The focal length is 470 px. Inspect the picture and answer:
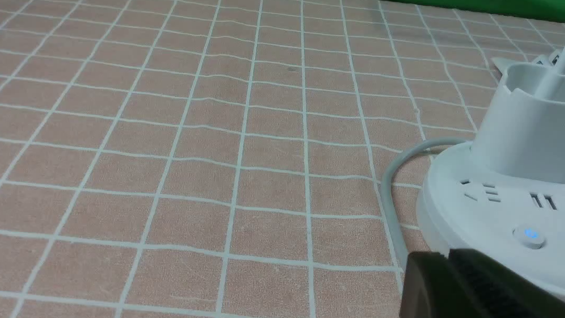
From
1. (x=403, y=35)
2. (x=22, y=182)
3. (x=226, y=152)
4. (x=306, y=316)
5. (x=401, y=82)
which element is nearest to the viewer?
(x=306, y=316)

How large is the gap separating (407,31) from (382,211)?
12.52 inches

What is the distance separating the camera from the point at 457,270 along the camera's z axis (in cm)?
10.5

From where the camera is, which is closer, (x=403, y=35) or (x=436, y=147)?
(x=436, y=147)

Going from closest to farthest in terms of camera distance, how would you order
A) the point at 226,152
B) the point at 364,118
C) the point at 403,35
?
the point at 226,152
the point at 364,118
the point at 403,35

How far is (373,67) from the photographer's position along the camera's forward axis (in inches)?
18.99

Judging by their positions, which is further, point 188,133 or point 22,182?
point 188,133

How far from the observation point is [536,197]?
0.296 metres

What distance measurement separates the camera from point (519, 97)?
0.284 metres

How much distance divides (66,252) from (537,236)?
0.861 ft

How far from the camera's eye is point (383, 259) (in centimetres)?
28.4

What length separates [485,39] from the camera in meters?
0.566

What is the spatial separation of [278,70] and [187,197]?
19.6 cm

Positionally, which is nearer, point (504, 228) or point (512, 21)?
point (504, 228)

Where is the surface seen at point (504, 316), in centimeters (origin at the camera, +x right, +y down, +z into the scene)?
(4.2, 3.0, 9.1)

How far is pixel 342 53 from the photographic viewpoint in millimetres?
501

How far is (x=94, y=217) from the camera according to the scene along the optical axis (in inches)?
11.32

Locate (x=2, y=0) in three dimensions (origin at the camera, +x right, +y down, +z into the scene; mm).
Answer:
(-311, -176, 520)

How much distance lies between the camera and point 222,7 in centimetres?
56.7

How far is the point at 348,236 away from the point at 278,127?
0.123 meters

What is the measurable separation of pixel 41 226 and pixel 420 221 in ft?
0.768

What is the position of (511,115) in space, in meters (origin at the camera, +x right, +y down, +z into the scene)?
(0.137, -0.026, 0.291)

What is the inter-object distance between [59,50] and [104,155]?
17.3 centimetres
